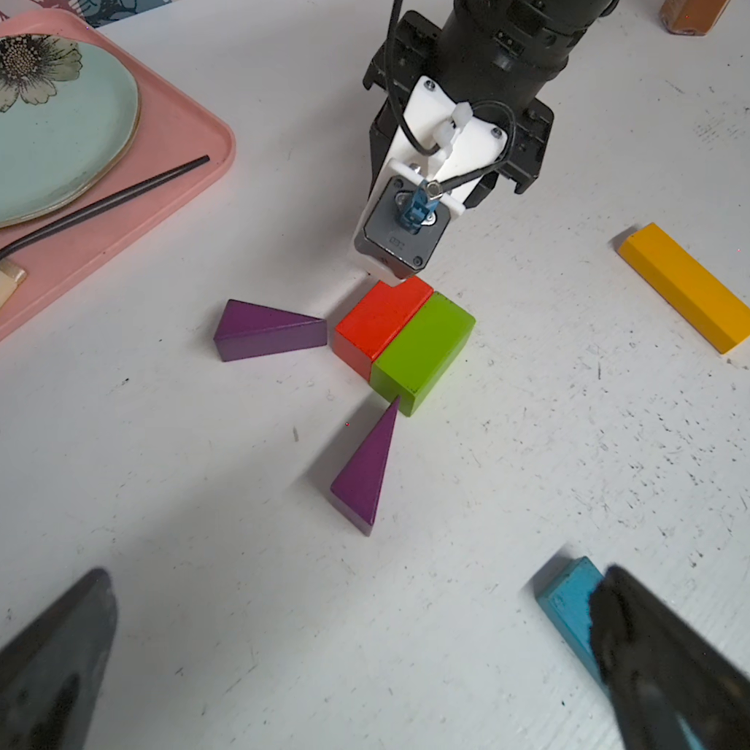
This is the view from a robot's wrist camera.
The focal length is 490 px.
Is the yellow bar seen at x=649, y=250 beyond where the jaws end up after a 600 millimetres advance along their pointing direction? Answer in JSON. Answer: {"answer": false}
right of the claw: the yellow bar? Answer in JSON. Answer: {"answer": true}
